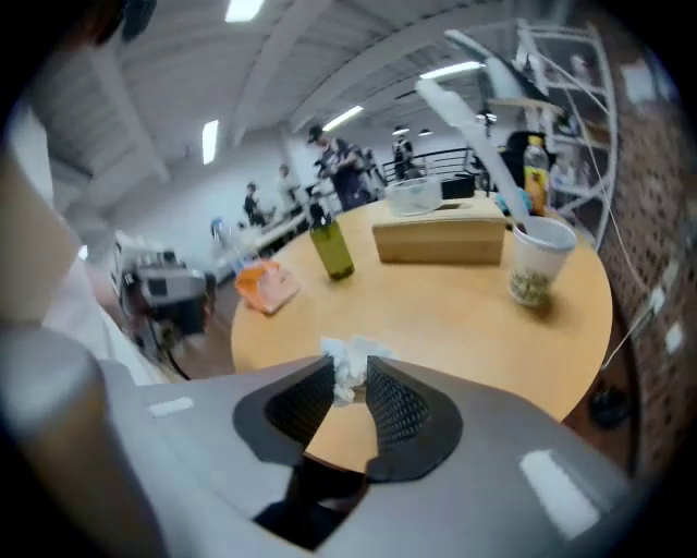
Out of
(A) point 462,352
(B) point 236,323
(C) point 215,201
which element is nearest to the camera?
(A) point 462,352

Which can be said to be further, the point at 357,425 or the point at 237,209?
the point at 237,209

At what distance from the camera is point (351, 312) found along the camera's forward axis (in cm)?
27.2

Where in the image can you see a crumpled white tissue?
[350, 366]

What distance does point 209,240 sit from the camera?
281.2cm

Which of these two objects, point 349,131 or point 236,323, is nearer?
point 236,323

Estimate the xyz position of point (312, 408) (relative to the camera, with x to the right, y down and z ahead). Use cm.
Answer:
(-2.2, 7.4, 7.7)

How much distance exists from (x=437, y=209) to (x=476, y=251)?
108 millimetres

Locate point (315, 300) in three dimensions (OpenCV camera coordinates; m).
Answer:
(-0.073, 0.046, 0.333)

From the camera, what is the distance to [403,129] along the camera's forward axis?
347.6cm

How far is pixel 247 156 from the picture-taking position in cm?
290.9

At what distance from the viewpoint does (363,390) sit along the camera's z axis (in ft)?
0.337

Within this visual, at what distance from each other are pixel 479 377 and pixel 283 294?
0.351 metres

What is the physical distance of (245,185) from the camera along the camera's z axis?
3034mm

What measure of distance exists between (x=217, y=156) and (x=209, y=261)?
2333mm

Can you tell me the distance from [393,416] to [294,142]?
16.412ft

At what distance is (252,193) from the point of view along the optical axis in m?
2.949

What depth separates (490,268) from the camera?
235 millimetres
